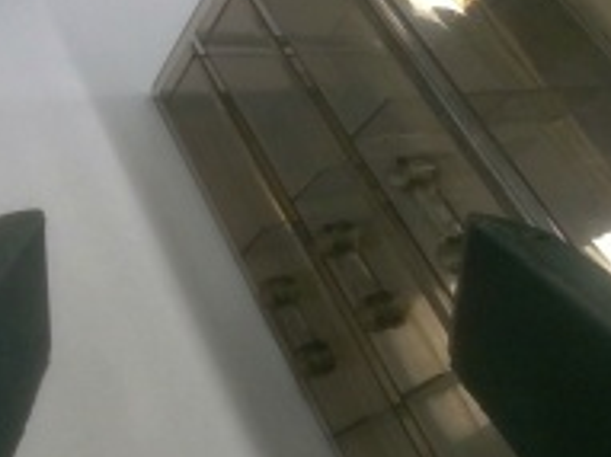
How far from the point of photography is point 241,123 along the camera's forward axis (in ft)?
0.811

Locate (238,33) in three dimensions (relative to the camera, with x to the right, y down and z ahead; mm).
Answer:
(-24, -69, 242)

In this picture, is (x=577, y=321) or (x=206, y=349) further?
(x=206, y=349)

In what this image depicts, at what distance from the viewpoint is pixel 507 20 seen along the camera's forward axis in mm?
257

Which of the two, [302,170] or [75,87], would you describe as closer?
[302,170]

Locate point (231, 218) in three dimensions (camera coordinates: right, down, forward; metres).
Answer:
(-0.028, -0.004, 0.258)

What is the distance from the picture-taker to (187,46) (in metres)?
0.262

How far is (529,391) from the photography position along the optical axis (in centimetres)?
8.9

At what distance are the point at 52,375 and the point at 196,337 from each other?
0.052 m

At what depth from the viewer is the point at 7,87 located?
0.798ft

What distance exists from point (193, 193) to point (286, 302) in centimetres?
5.8

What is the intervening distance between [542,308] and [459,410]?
4.86 inches

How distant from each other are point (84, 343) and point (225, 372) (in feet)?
0.160

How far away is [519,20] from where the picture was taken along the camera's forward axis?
26.4 cm

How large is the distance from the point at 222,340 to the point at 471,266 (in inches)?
5.97

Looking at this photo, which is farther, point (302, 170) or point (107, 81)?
point (107, 81)

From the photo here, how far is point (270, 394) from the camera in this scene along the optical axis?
0.237 metres

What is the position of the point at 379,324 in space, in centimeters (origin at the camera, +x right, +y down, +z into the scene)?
(2.1, 2.9, 21.8)

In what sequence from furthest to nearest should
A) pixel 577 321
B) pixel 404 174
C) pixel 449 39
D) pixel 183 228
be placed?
pixel 183 228 > pixel 449 39 > pixel 404 174 > pixel 577 321

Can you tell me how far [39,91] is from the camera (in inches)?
9.89

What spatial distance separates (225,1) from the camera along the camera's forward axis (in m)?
0.245

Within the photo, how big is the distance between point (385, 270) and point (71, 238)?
0.102 meters

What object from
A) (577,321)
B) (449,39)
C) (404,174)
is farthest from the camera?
(449,39)
